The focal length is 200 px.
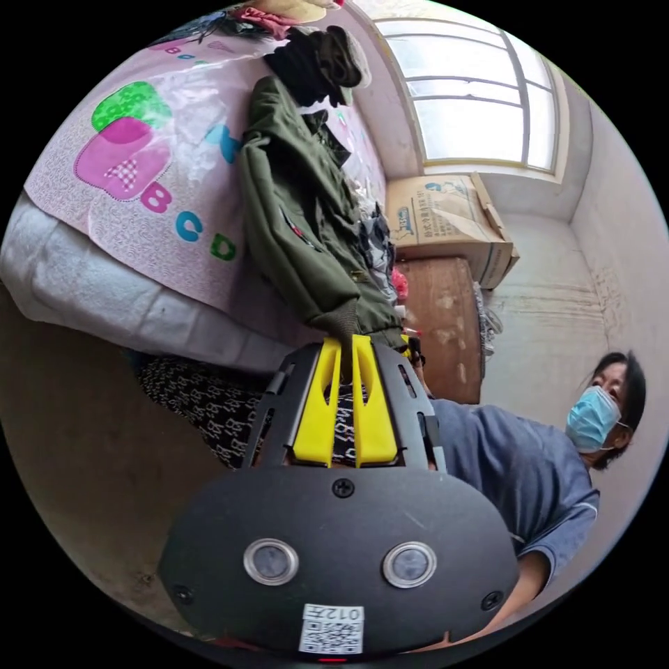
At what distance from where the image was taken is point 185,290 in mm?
211

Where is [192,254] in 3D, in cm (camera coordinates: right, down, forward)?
(-20.6, -11.9, 21.5)

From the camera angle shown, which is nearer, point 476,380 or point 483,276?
point 476,380

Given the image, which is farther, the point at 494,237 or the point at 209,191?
the point at 494,237

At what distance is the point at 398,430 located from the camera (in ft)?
0.223

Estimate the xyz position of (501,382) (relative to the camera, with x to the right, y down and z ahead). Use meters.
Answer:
(1.567, 0.414, 1.465)

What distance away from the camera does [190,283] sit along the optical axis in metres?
0.217

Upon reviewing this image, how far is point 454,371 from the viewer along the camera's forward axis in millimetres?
1132

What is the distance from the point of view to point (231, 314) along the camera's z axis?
0.922ft

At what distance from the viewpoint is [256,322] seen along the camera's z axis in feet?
1.082

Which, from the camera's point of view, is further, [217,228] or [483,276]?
[483,276]

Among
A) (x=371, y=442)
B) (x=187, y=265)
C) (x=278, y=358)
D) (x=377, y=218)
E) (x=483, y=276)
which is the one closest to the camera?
(x=371, y=442)

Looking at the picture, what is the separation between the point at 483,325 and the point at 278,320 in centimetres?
136.4

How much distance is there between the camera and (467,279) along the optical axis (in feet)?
4.079

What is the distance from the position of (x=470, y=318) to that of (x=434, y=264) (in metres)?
0.518

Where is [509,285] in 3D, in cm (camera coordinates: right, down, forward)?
(193.8, -61.0, 166.5)

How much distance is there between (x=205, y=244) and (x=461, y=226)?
5.823ft

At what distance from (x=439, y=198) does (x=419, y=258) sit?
0.745 meters

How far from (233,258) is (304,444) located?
1.032 ft

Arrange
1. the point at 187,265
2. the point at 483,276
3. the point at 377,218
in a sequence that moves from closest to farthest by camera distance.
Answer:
the point at 187,265
the point at 377,218
the point at 483,276

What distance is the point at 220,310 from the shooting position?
26.5 centimetres

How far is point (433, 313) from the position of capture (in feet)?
4.230

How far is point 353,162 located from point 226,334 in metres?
1.197
